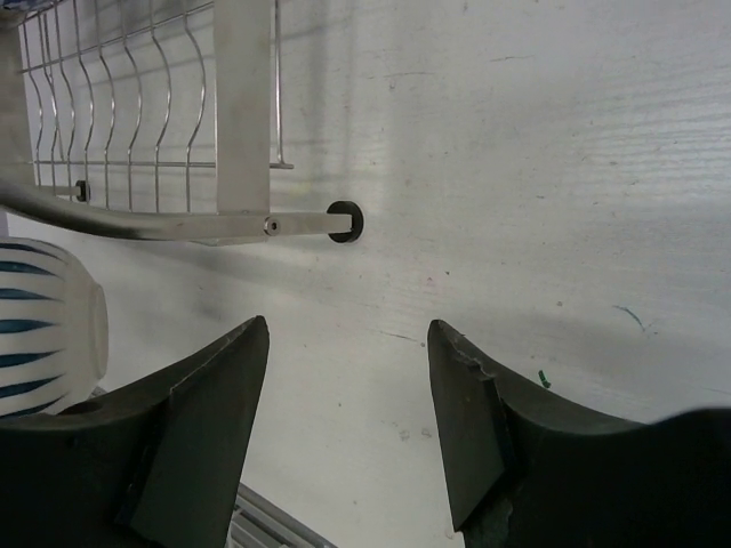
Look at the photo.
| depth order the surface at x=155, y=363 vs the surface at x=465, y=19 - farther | surface at x=155, y=363 |
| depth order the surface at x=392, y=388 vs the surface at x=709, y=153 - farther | surface at x=392, y=388 |
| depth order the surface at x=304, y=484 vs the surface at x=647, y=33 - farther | surface at x=304, y=484 |
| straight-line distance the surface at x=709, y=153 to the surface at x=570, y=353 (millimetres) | 88 |
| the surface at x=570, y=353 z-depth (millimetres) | 186 |
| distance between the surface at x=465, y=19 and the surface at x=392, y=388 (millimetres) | 186 |
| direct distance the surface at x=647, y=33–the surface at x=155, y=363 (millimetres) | 445 |
